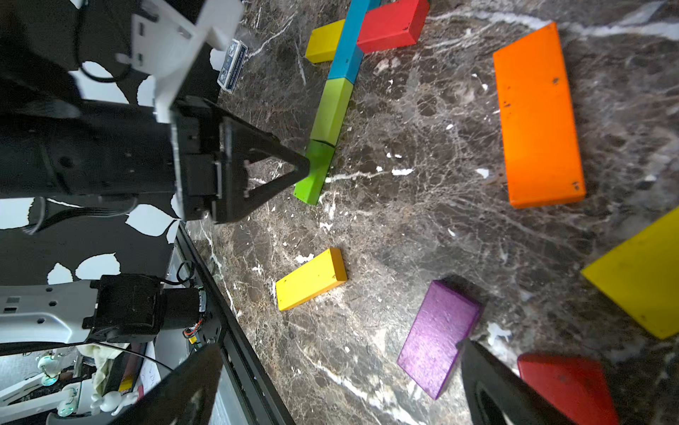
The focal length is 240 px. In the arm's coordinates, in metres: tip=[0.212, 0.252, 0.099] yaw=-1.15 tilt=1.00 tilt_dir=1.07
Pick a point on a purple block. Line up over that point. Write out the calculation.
Purple block: at (449, 313)
Where the gripper would land: (421, 331)
Gap right in the picture ≈ 0.018 m
Gap up in the picture ≈ 0.011 m
Picture right, in the arm's axes = (cos(yaw), sin(yaw)) = (cos(-1.15), sin(-1.15)) = (0.408, -0.913)
Picture up, in the arm's axes = (-sin(yaw), cos(yaw)) = (0.913, 0.408)
Move = gap right × picture right + gap up × picture up = 0.018 × (0.408, -0.913) + 0.011 × (0.913, 0.408) = (0.017, -0.012) m
New position = tip + move = (0.212, 0.252) + (0.017, -0.012) = (0.229, 0.240) m
Length of the move = √(0.017² + (-0.012)²) = 0.021 m
Lined up before moving (within 0.02 m)? 0.021 ≥ 0.02, so no
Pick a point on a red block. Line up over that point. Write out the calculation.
Red block: at (394, 22)
Where the gripper would land: (421, 331)
Gap right in the picture ≈ 0.002 m
Gap up in the picture ≈ 0.225 m
Picture right, in the arm's axes = (cos(yaw), sin(yaw)) = (cos(-1.15), sin(-1.15)) = (0.408, -0.913)
Picture up, in the arm's axes = (-sin(yaw), cos(yaw)) = (0.913, 0.408)
Move = gap right × picture right + gap up × picture up = 0.002 × (0.408, -0.913) + 0.225 × (0.913, 0.408) = (0.206, 0.090) m
New position = tip + move = (0.212, 0.252) + (0.206, 0.090) = (0.418, 0.342) m
Length of the move = √(0.206² + 0.090²) = 0.225 m
Lined up before moving (within 0.02 m)? 0.225 ≥ 0.02, so no
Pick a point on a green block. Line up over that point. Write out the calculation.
Green block: at (338, 89)
Where the gripper would land: (421, 331)
Gap right in the picture ≈ -0.065 m
Gap up in the picture ≈ 0.203 m
Picture right, in the arm's axes = (cos(yaw), sin(yaw)) = (cos(-1.15), sin(-1.15)) = (0.408, -0.913)
Picture up, in the arm's axes = (-sin(yaw), cos(yaw)) = (0.913, 0.408)
Move = gap right × picture right + gap up × picture up = -0.065 × (0.408, -0.913) + 0.203 × (0.913, 0.408) = (0.159, 0.142) m
New position = tip + move = (0.212, 0.252) + (0.159, 0.142) = (0.371, 0.394) m
Length of the move = √(0.159² + 0.142²) = 0.213 m
Lined up before moving (within 0.02 m)? 0.213 ≥ 0.02, so no
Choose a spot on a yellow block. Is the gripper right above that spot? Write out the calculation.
Yellow block: at (321, 275)
Where the gripper would land: (421, 331)
Gap right in the picture ≈ -0.091 m
Gap up in the picture ≈ 0.034 m
Picture right, in the arm's axes = (cos(yaw), sin(yaw)) = (cos(-1.15), sin(-1.15)) = (0.408, -0.913)
Picture up, in the arm's axes = (-sin(yaw), cos(yaw)) = (0.913, 0.408)
Move = gap right × picture right + gap up × picture up = -0.091 × (0.408, -0.913) + 0.034 × (0.913, 0.408) = (-0.006, 0.097) m
New position = tip + move = (0.212, 0.252) + (-0.006, 0.097) = (0.206, 0.349) m
Length of the move = √((-0.006)² + 0.097²) = 0.097 m
Lined up (within 0.02 m)? 0.097 ≥ 0.02, so no
